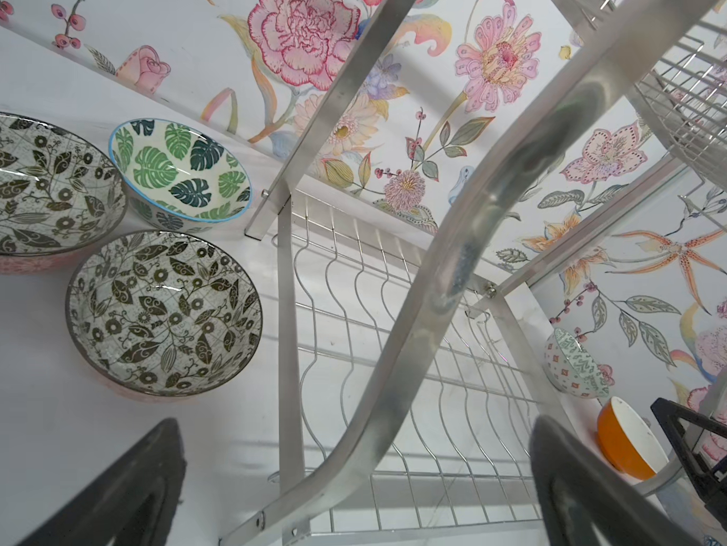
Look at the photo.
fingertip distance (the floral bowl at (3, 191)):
12.2 in.
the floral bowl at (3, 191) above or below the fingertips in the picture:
Above.
